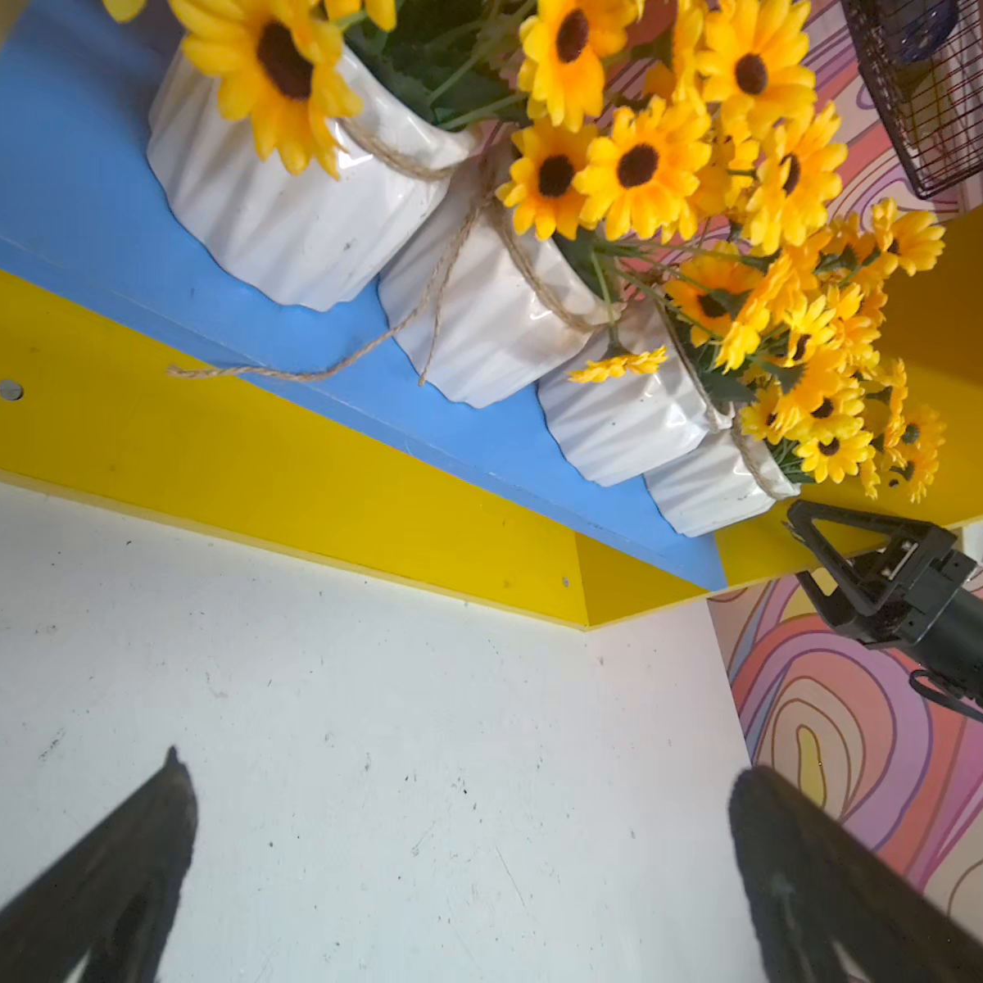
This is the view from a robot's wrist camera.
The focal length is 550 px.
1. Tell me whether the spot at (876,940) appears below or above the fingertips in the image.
The spot at (876,940) appears below the fingertips in the image.
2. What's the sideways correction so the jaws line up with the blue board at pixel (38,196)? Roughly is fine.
Probably 12 centimeters left.
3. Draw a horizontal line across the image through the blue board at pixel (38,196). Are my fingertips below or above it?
In the image, the fingertips are below the blue board at pixel (38,196).
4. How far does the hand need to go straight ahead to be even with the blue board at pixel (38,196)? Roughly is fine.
11 centimeters more.
